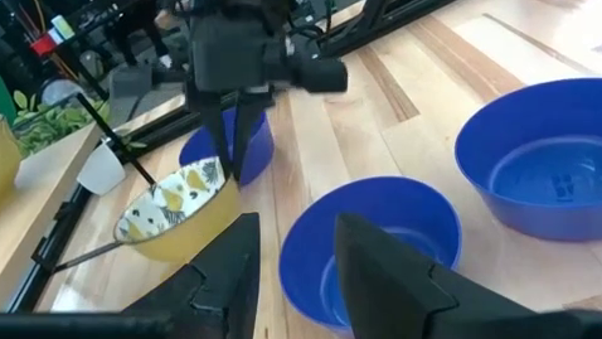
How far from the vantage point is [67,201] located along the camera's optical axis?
0.635 m

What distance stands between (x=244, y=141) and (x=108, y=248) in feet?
0.986

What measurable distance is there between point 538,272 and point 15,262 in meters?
0.345

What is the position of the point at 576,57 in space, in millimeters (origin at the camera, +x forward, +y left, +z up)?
(401, -256, 105)

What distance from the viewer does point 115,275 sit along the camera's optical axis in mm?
462

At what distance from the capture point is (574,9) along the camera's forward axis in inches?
18.08

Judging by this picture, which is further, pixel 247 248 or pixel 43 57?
pixel 43 57

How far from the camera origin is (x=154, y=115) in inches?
31.71

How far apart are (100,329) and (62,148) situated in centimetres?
42.5

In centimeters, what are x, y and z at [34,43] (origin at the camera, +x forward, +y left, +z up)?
(327.3, 229.5, 108.6)

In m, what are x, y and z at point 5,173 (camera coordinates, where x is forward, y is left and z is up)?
(0.335, 0.261, -0.003)

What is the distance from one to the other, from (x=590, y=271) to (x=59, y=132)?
0.618m

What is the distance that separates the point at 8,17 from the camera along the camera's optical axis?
10.870 ft

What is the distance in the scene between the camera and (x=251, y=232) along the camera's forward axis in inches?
3.55

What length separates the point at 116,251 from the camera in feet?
1.637

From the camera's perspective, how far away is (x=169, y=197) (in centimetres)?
43.2

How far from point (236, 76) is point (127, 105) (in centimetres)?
10.5

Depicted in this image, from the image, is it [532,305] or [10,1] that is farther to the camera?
[10,1]

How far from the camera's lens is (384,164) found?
0.406 metres

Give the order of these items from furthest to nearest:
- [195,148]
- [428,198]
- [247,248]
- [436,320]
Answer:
[195,148] > [428,198] > [247,248] > [436,320]

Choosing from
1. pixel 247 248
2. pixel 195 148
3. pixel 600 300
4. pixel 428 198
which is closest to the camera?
pixel 247 248

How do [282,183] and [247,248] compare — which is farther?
[282,183]

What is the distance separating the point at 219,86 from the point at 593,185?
26.1 cm
